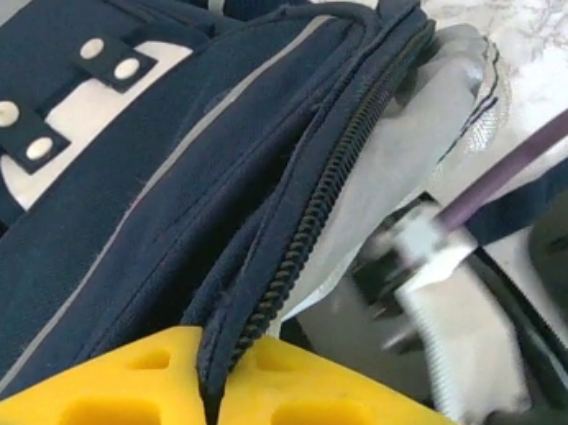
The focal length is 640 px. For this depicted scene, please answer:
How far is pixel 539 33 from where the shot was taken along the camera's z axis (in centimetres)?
48.4

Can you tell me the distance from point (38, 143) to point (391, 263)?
0.205 m

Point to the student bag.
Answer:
(63,184)

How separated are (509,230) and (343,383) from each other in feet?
1.134

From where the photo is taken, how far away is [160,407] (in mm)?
70

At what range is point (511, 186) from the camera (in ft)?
1.363

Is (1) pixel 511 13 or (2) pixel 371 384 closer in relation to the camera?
(2) pixel 371 384

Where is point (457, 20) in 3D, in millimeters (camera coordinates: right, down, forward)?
(127, -143, 483)

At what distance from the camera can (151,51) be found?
0.366 metres

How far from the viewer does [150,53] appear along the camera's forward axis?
36.5cm

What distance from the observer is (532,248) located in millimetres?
170

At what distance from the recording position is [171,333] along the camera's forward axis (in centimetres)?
8.7

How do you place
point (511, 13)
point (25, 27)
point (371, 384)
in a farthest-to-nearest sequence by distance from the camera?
point (511, 13) → point (25, 27) → point (371, 384)

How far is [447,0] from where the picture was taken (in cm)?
49.1

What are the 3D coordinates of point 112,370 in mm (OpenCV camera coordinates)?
(-21, 19, 77)

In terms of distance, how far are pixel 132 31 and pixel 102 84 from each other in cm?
4.1
